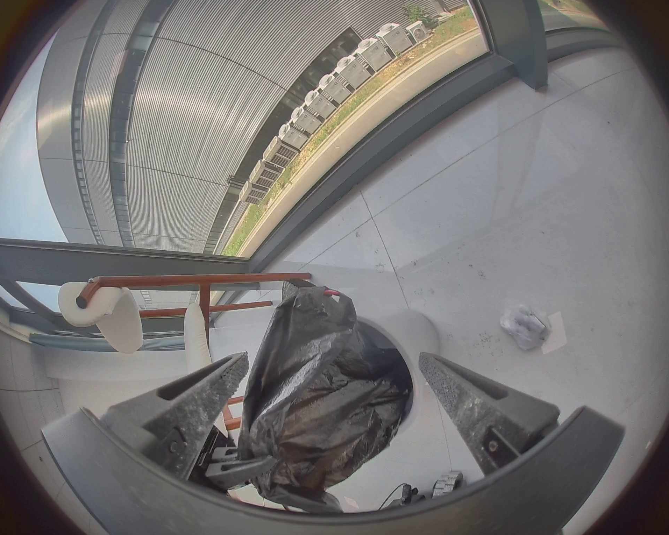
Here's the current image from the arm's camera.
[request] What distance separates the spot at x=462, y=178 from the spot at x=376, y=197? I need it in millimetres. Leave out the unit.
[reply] 254
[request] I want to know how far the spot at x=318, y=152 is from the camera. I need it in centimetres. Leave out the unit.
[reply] 52.4
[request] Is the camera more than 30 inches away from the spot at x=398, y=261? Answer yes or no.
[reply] no
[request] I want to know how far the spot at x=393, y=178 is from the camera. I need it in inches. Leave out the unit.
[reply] 19.5
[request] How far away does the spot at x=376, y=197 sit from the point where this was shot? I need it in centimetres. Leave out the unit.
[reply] 53.4
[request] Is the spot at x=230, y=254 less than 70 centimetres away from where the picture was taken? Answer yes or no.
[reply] no
